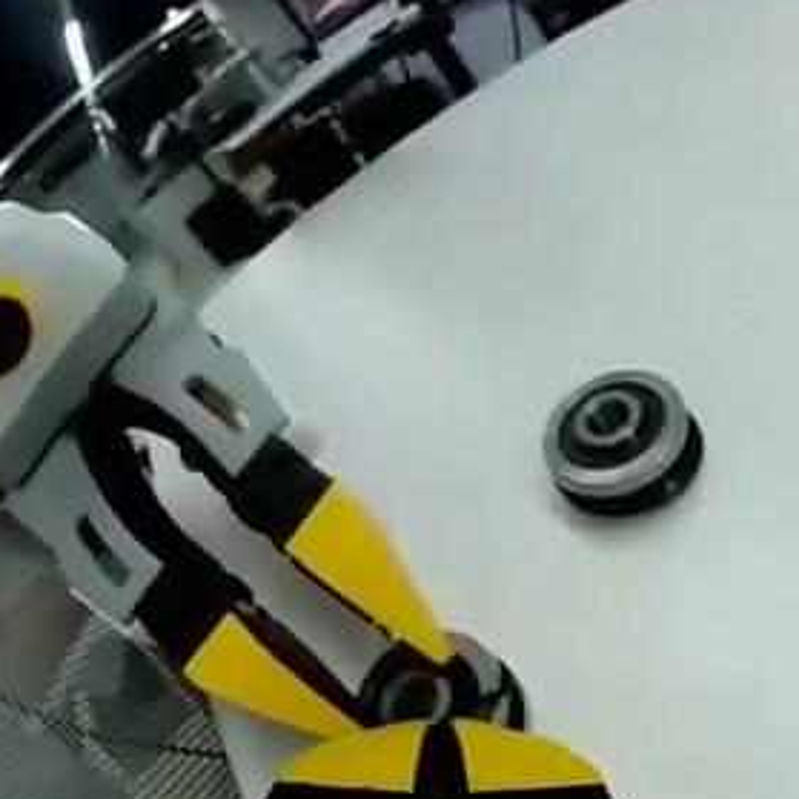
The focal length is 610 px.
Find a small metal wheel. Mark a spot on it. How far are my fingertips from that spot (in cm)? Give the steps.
Where the fingertips would meet: pixel (458, 699), depth ≈ 12.5 cm
Small metal wheel: pixel (625, 445), depth ≈ 15.3 cm
Forward = object depth - fingertip depth = 15.3 - 12.5 = 2.8 cm
Right of the fingertips ≈ 4.4 cm
Down from the fingertips ≈ -5.6 cm
Total distance = sqrt(forward^2 + right^2 + down^2) = sqrt(2.8^2 + 4.4^2 + (-5.6)^2) = 7.7 cm
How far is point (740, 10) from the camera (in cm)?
42.9
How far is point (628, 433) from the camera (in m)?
0.15
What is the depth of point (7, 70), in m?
2.91
